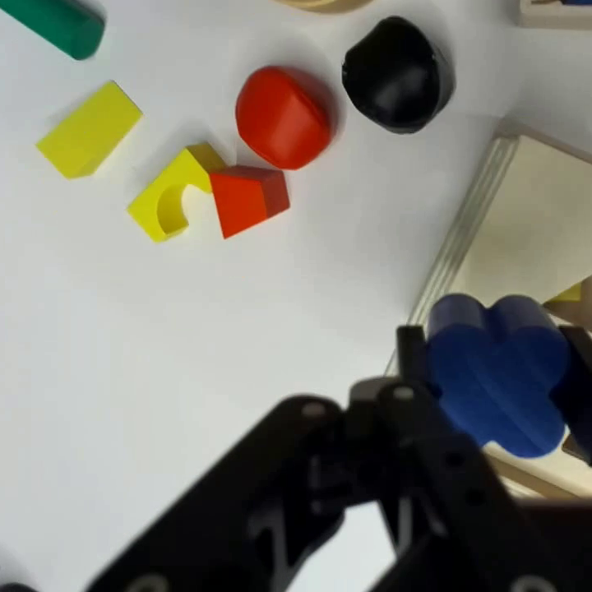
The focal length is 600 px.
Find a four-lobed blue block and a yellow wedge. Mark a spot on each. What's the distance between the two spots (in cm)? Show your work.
Four-lobed blue block: pixel (497, 386), depth ≈ 15.5 cm
Yellow wedge: pixel (90, 127), depth ≈ 39.0 cm
Gap across the image ≈ 25.4 cm
Depth gap = 39.0 - 15.5 = 23.5 cm
Distance = √(gap across the image² + depth gap²) = √(25.4² + 23.5²) = 34.6 cm
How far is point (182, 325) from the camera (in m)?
0.441
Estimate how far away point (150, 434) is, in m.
0.481
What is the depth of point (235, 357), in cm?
44.1
